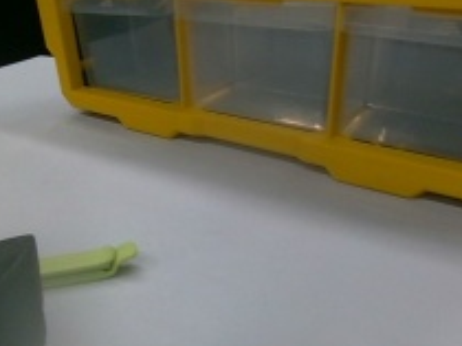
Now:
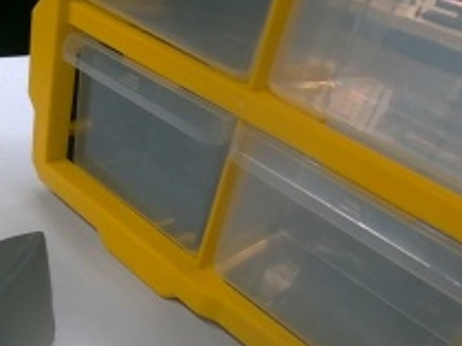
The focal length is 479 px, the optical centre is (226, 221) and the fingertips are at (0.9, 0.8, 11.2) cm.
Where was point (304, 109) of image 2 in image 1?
out of view
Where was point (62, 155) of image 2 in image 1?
[81, 84]
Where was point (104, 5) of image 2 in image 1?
out of view
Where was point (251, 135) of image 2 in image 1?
out of view
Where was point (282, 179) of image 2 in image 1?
[221, 21]
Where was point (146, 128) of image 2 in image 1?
[127, 37]
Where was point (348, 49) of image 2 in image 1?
out of view
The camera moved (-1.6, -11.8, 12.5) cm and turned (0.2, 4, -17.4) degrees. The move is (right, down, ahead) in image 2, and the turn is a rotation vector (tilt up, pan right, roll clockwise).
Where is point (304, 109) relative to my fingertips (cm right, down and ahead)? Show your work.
In image 1: out of view, so can't triangulate
Estimated depth ≈ 18.5 cm
Right of the camera = (x - centre x) * depth / focal length = (304 - 226) * 18.5 / 479 = 3.0 cm
Down from the camera = (y - centre y) * depth / focal length = (109 - 221) * 18.5 / 479 = -4.3 cm
Offset = (right, down, depth) - fingertips = (3.0, -4.3, 18.5) - (0.9, 0.8, 11.2) = (2.1, -5.1, 7.3) cm
Between the fingers? no
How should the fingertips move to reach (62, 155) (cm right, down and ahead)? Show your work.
In image 1: (81, 84)
Lens distortion: small
With the camera's turn undone = (81, 84) rotated by (-0.2, -4, 17.4) degrees = (93, 40)
Shift in y = 40 - 155 = -115 px
Pixels from centre = 40 - 221 = -181 px
Depth = (focal length * move down - pixels from centre * move ahead) / shift = (479 * (-11.8) - (-181) * 12.5) / (-115) = (-5652.2 - (-2262.5)) / (-115) = -3389.7 / (-115) = 29.5 cm
Right of the camera = (x - centre x) * depth / focal length = (62 - 226) * 29.5 / 479 = -10.1 cm
Down from the camera = (y - centre y) * depth / focal length = (155 - 221) * 29.5 / 479 = -4.1 cm
Offset = (right, down, depth) - fingertips = (-10.1, -4.1, 29.5) - (0.9, 0.8, 11.2) = (-11.0, -4.9, 18.3) cm
Between the fingers? no
